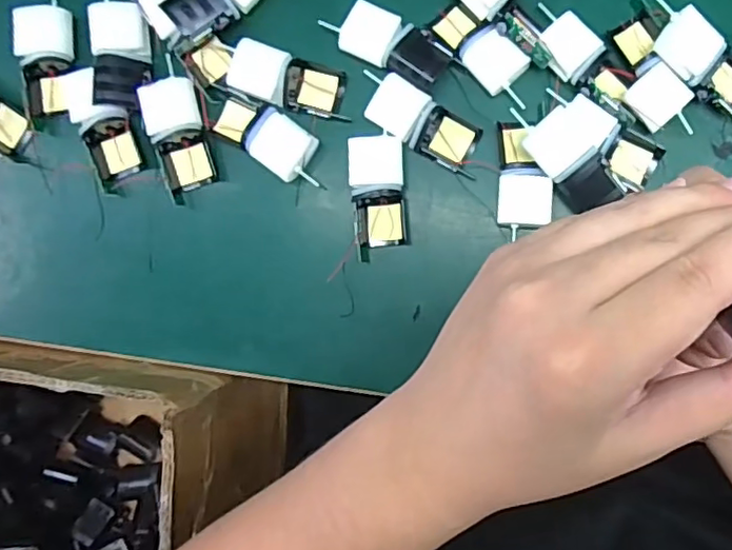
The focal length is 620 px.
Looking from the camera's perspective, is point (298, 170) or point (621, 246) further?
point (298, 170)

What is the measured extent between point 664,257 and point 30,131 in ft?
1.58

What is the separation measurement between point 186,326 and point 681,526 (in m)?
0.36

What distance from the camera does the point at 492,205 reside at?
0.43 m

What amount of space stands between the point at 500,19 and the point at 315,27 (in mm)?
133

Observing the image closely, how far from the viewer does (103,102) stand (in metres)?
0.48

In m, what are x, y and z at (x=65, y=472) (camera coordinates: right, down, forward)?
(-0.308, 0.207, 0.730)

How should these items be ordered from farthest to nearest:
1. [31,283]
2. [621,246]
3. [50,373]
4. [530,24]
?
[31,283] → [50,373] → [530,24] → [621,246]

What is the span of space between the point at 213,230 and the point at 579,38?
29.5 cm

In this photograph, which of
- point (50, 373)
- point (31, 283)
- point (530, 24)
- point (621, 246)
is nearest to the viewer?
point (621, 246)

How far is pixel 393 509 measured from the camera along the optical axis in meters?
0.23

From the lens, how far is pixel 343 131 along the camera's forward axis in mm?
453

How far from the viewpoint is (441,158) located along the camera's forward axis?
0.43 m

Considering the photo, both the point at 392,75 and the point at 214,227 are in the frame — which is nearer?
the point at 392,75

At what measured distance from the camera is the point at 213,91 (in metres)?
0.47

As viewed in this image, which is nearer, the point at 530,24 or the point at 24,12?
the point at 530,24

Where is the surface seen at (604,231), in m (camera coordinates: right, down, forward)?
(0.081, -0.015, 0.199)

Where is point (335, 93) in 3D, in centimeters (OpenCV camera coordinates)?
(-2.0, -13.4, 45.9)

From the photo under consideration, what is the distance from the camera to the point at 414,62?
43.3 cm

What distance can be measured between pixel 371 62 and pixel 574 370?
327 millimetres

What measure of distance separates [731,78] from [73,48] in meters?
0.47

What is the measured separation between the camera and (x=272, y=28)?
0.46 m

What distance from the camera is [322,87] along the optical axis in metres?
0.46
